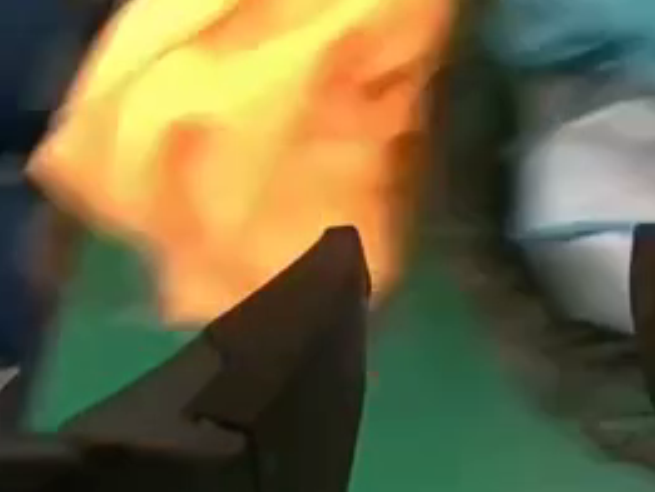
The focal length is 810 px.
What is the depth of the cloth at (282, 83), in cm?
35.9
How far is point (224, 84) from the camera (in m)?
0.33
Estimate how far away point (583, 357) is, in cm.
41.7
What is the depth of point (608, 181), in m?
0.39
